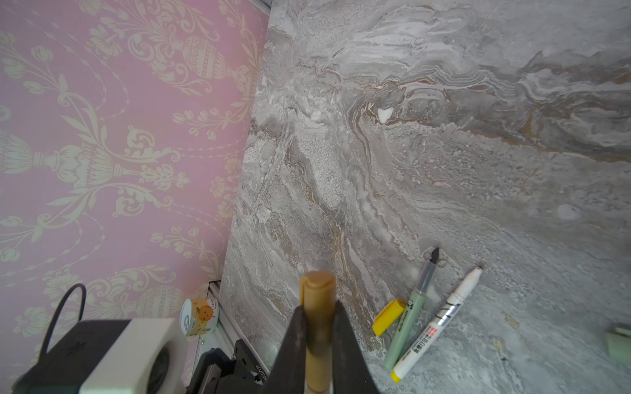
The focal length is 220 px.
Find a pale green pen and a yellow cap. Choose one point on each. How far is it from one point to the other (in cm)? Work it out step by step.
Pale green pen: pixel (417, 297), depth ≈ 20.3 cm
Yellow cap: pixel (395, 308), depth ≈ 21.8 cm
Difference in the image plane ≈ 2.2 cm
Depth difference = 21.8 - 20.3 = 1.5 cm
Total distance = √(difference in the image plane² + depth difference²) = √(2.2² + 1.5²) = 2.7 cm
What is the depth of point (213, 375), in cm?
16.0
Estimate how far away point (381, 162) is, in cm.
26.1
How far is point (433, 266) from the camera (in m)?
0.20
